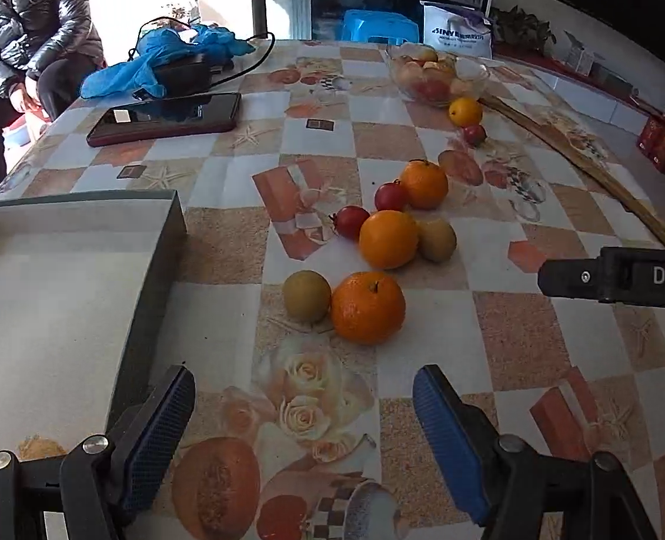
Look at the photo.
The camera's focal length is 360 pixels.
**Where in the image do you see a dark tablet, and how far from the camera (in mm)? Don't guess: give "not visible" if it isn't shown.**
<165, 117>, 312 millimetres

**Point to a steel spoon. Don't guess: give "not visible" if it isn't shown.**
not visible

**Estimate the camera's range to the point at <204, 214>. I need it in mm.**
237

**At which pixel can you see the grey tray, and how far away, in mm? Don't guess: give "not visible" if it isn't shown.**
<170, 222>, 188 millimetres

